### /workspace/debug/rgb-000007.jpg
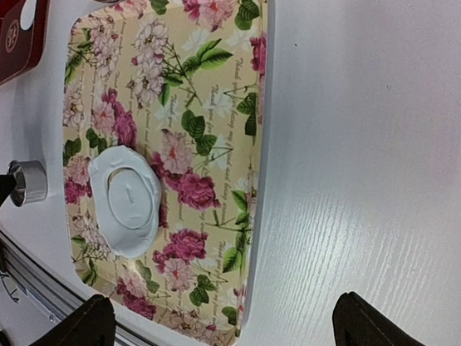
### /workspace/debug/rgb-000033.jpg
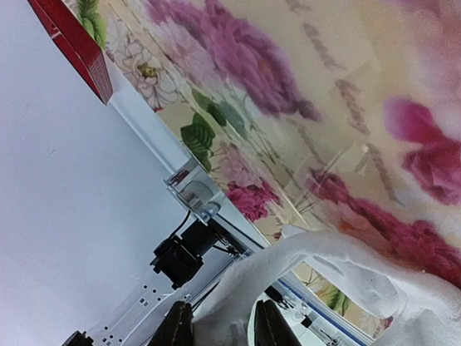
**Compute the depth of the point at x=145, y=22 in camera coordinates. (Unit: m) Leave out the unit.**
0.096

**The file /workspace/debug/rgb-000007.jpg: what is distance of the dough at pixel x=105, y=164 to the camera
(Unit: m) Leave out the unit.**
0.251

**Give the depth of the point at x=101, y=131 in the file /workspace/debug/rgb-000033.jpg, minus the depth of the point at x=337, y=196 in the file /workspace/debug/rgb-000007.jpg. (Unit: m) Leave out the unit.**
0.438

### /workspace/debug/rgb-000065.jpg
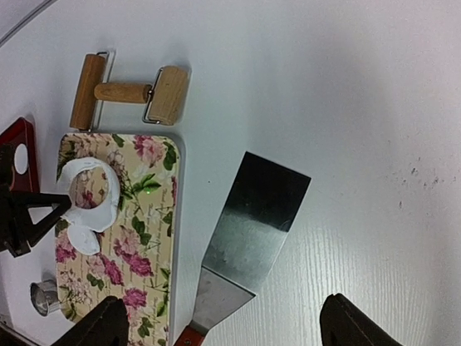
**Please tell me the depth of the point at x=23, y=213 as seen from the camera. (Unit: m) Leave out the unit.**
0.275

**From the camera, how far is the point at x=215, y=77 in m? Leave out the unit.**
0.301

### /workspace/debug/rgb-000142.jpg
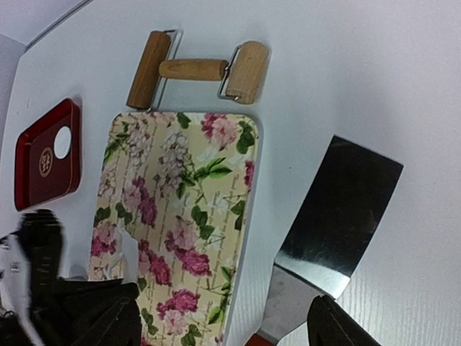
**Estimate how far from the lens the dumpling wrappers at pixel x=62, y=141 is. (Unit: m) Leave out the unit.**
0.425

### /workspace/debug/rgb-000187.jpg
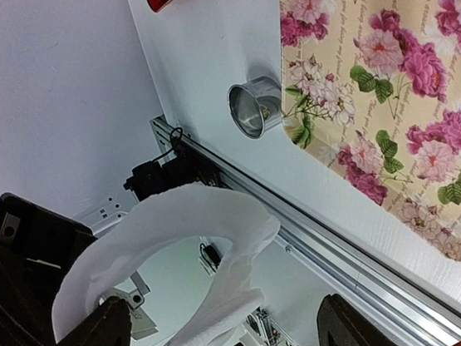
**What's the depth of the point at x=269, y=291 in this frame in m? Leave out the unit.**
0.618

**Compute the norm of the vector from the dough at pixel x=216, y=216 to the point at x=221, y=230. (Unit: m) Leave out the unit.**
0.006

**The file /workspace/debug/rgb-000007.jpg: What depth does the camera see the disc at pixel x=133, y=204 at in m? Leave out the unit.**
0.237

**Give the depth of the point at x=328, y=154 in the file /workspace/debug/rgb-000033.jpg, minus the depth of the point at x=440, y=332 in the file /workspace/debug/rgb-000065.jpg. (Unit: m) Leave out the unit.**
-0.142

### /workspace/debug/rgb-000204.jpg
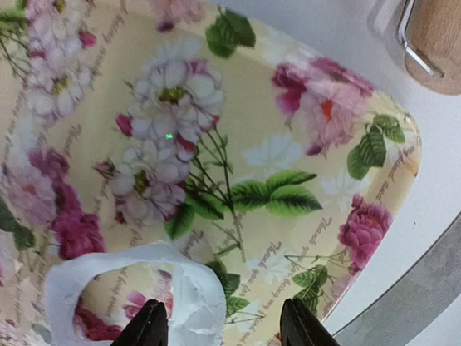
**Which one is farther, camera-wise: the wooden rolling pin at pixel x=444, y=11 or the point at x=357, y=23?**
point at x=357, y=23

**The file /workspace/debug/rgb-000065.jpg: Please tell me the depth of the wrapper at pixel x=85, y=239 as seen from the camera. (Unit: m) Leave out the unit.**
0.351

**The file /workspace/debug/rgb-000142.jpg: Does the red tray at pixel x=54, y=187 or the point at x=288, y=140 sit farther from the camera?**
red tray at pixel x=54, y=187

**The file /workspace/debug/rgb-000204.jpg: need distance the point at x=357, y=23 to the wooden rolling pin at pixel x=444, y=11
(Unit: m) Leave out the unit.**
0.039

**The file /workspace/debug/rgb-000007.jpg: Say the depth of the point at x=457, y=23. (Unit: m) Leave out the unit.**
0.125

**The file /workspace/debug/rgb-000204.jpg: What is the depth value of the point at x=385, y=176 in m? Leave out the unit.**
0.119

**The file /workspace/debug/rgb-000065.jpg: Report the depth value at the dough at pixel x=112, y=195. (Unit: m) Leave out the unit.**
0.335

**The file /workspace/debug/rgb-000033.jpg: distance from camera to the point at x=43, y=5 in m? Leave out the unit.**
0.179

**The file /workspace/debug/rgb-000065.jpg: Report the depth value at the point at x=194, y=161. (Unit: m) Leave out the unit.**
0.308

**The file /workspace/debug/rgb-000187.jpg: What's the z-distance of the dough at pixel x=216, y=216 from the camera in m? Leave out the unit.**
0.105

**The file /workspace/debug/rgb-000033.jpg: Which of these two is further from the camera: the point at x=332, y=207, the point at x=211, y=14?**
point at x=332, y=207

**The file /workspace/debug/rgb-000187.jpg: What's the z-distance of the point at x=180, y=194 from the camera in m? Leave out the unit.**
0.103

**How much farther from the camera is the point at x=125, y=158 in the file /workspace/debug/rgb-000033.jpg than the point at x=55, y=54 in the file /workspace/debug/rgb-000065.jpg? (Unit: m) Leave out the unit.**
0.240

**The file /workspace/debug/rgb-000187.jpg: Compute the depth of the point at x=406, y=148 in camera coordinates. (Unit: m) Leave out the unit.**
0.180

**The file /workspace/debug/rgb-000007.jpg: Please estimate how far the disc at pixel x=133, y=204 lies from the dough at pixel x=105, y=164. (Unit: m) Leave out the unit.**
0.050

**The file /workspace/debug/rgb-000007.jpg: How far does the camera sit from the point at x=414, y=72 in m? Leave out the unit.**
0.145

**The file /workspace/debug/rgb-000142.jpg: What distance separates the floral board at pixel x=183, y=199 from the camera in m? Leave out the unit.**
0.307

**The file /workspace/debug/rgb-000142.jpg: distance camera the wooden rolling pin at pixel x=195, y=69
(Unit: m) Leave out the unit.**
0.293

